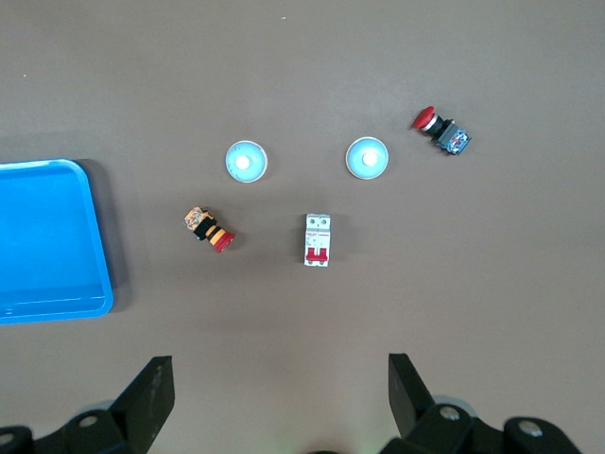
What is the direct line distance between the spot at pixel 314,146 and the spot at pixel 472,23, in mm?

284

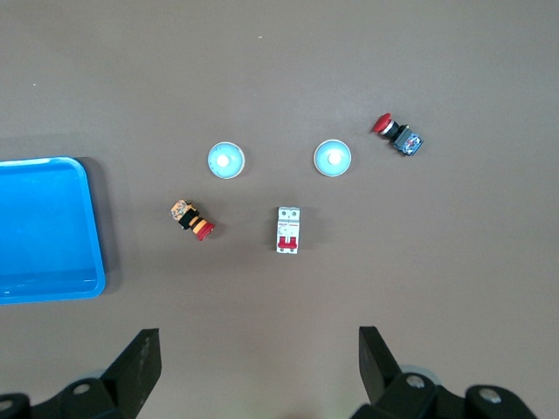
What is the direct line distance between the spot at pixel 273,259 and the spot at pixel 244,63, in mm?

351

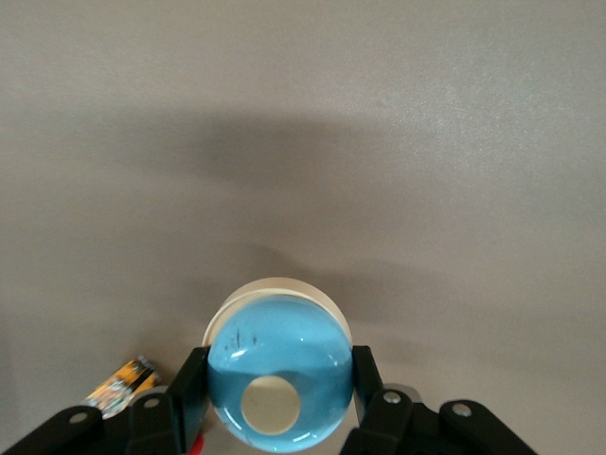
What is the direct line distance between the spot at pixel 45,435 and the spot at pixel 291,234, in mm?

141

